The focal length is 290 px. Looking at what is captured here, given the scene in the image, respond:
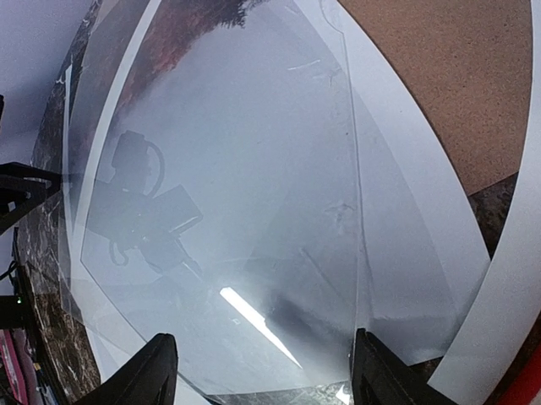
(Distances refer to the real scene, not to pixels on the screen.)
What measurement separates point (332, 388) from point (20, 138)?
637 millimetres

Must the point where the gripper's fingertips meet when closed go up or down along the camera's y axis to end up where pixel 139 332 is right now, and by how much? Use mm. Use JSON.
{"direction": "down", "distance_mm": 33}

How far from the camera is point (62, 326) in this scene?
0.265 m

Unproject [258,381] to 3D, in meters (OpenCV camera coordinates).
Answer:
(-0.002, 0.081, 0.115)

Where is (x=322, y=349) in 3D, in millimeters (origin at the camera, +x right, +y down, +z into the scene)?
(23, 57, 101)

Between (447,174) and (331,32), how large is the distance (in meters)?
0.077

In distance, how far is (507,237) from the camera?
6.8 centimetres

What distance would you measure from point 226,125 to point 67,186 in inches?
8.98

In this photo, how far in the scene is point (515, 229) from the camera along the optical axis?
67 millimetres

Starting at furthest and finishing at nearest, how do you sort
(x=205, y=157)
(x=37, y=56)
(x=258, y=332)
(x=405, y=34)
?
1. (x=37, y=56)
2. (x=205, y=157)
3. (x=258, y=332)
4. (x=405, y=34)

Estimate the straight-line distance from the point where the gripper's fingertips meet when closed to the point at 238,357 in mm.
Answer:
36

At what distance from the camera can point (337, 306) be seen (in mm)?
99

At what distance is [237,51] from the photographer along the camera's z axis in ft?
0.452

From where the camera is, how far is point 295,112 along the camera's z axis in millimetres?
116

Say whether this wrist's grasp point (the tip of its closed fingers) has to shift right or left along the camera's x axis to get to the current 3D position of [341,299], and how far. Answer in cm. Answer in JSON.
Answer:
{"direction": "right", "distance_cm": 2.8}

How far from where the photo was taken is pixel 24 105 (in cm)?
40.5

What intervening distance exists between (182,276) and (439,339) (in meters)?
0.122

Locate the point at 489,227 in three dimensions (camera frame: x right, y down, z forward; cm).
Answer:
(7.2, 0.8, 7.3)

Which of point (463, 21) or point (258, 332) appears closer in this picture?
point (463, 21)

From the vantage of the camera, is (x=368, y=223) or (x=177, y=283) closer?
(x=368, y=223)

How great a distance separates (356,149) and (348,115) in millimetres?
14

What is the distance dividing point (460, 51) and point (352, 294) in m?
0.098

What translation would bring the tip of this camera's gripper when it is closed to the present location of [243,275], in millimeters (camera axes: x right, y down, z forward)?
(-9, -20, 30)

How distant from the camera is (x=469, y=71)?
0.252 ft

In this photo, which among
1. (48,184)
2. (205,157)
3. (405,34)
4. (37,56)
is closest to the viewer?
(405,34)

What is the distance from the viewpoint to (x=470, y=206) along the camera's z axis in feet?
0.251

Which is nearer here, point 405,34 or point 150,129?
point 405,34
